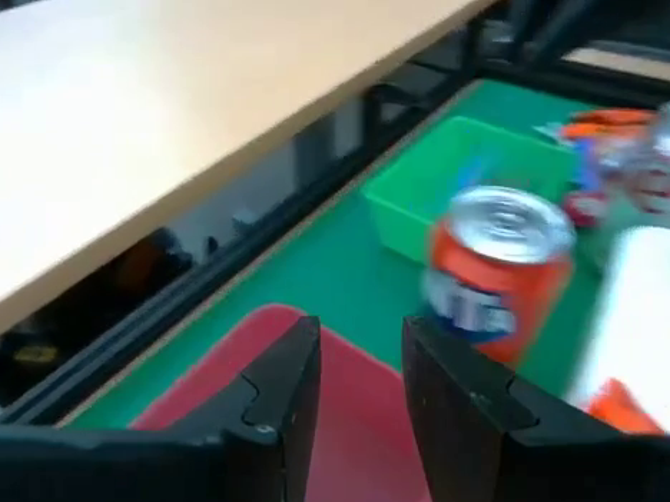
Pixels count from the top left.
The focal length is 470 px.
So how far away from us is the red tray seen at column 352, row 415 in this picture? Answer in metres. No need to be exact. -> 0.28
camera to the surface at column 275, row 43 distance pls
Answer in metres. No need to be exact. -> 0.68
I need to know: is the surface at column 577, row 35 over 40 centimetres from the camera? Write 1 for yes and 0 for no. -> 0
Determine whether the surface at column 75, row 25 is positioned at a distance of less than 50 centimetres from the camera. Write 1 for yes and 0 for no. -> 0
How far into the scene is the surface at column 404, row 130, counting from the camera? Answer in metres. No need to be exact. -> 0.51
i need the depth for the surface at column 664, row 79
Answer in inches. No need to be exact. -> 23
